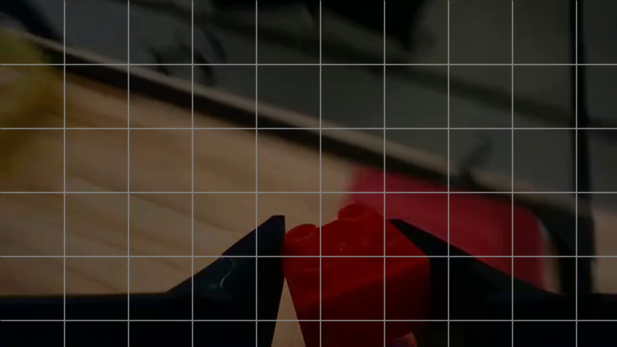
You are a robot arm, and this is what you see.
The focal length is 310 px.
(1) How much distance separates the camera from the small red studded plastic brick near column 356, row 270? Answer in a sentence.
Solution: From the viewpoint of this photo, the small red studded plastic brick near column 356, row 270 is 0.075m away.
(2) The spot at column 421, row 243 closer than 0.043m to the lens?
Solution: No
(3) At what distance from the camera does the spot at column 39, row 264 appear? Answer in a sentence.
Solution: The estimated depth of the spot at column 39, row 264 from the camera is 0.329m.
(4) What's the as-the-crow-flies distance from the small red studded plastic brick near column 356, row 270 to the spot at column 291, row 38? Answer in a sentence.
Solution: The real-world distance between the small red studded plastic brick near column 356, row 270 and the spot at column 291, row 38 is approximately 1.794m.
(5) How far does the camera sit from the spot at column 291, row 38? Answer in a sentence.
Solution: From the lens, the spot at column 291, row 38 is about 1.694m away.
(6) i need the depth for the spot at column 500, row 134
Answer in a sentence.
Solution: From where the picture was taken, the spot at column 500, row 134 is about 1.461m away.
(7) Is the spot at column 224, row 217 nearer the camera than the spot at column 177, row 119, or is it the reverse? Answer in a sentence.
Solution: Of the spot at column 224, row 217 and the spot at column 177, row 119, the camera is closer to the spot at column 224, row 217.
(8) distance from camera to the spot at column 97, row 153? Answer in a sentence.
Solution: From the viewpoint of this photo, the spot at column 97, row 153 is 0.391m away.
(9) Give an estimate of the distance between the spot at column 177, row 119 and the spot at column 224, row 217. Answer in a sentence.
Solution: The direct distance between the spot at column 177, row 119 and the spot at column 224, row 217 works out to 0.157m.
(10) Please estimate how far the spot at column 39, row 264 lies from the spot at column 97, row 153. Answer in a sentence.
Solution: In the real scene, the spot at column 39, row 264 and the spot at column 97, row 153 are separated by 0.138m, point to point.
